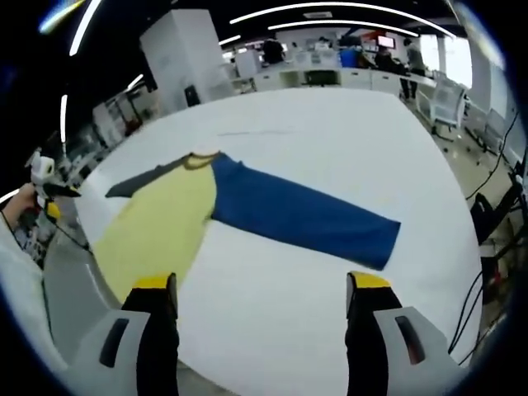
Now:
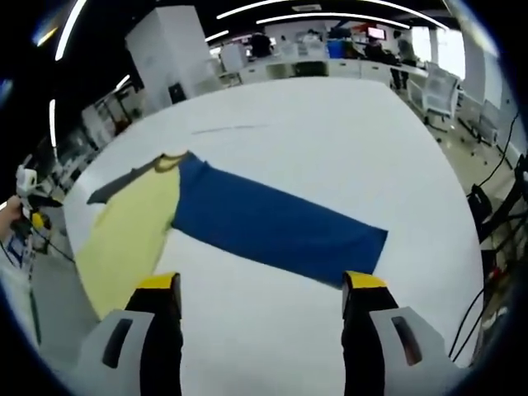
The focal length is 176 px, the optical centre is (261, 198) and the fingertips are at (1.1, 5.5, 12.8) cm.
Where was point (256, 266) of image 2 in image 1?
[296, 251]
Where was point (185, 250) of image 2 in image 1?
[226, 239]
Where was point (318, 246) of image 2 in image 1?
[344, 234]
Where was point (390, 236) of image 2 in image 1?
[402, 227]
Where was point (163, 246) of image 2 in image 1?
[203, 235]
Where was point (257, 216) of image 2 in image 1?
[294, 209]
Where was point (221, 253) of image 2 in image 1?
[264, 240]
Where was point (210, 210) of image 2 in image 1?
[250, 204]
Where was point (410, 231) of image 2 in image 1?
[418, 224]
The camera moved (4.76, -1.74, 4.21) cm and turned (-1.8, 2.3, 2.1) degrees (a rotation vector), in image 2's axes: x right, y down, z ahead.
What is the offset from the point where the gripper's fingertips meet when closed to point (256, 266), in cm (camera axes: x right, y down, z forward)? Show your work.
Same point in image 1: (296, 251)
Lens distortion: too large to triangulate
Estimated depth: about 19.5 cm
Right of the camera: about -0.5 cm
Down from the camera: about 8.0 cm
Offset = (right, down, depth) - fingertips = (-0.5, 8.0, 19.5) - (1.1, 5.5, 12.8) = (-1.6, 2.5, 6.7) cm
Between the fingers? no
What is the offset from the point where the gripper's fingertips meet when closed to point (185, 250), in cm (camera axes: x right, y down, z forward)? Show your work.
Same point in image 1: (226, 239)
Lens distortion: too large to triangulate
Estimated depth: about 23.3 cm
Right of the camera: about -11.1 cm
Down from the camera: about 7.6 cm
Offset = (right, down, depth) - fingertips = (-11.1, 7.6, 23.3) - (1.1, 5.5, 12.8) = (-12.2, 2.1, 10.5) cm
Between the fingers? no
